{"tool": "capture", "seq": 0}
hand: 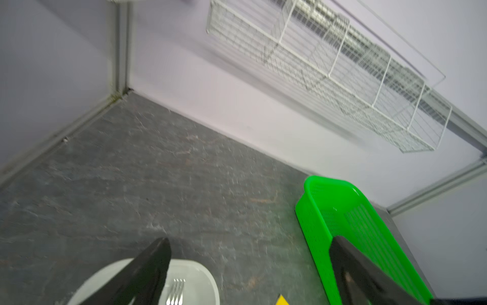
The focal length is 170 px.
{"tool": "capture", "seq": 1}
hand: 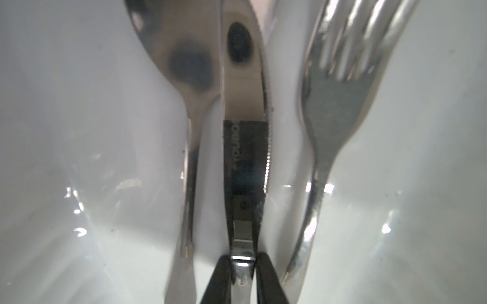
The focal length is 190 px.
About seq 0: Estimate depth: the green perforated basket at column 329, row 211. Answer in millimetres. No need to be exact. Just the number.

561

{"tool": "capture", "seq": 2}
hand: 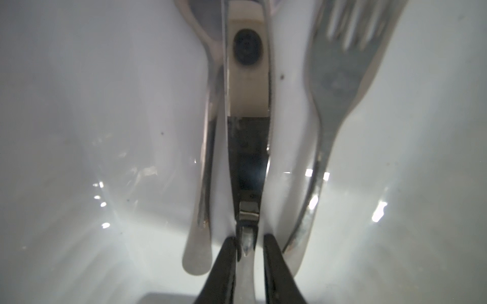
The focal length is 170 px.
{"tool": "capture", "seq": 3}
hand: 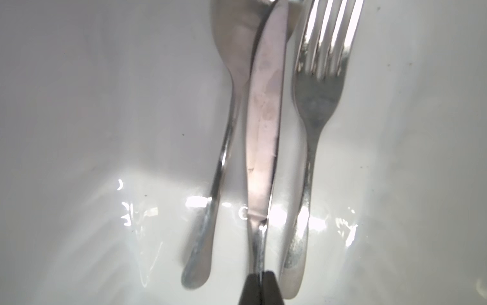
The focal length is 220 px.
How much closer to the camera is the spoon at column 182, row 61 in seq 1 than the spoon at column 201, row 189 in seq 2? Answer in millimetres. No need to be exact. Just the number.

23

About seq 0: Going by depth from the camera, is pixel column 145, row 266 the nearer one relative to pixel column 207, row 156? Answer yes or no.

yes

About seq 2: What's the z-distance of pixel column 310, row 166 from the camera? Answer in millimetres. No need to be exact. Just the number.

73

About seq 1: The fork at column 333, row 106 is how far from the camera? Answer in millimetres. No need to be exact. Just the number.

63

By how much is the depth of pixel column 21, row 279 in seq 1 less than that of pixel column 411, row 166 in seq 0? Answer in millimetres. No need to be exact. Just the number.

600

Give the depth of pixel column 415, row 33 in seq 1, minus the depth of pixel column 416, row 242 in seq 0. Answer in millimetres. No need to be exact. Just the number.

-652

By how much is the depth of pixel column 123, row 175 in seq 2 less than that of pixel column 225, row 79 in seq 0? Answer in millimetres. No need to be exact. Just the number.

422

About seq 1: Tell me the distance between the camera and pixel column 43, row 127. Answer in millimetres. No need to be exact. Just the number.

61

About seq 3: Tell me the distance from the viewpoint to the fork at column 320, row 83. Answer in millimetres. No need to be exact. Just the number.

101

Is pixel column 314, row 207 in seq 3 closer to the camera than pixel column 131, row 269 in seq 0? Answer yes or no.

no

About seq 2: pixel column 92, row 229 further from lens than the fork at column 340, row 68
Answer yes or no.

yes

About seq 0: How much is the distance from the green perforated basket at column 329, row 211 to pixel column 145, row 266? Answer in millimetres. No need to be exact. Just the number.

595

